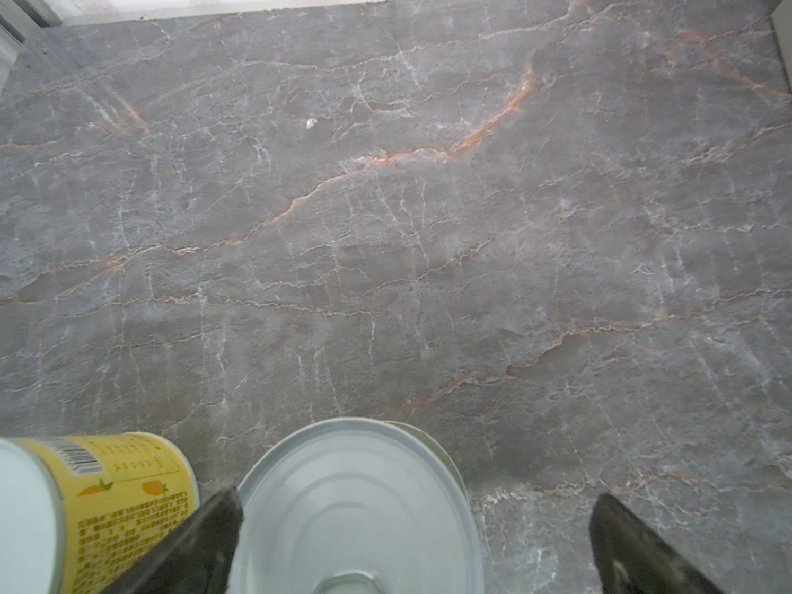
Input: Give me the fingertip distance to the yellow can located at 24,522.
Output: 0.116m
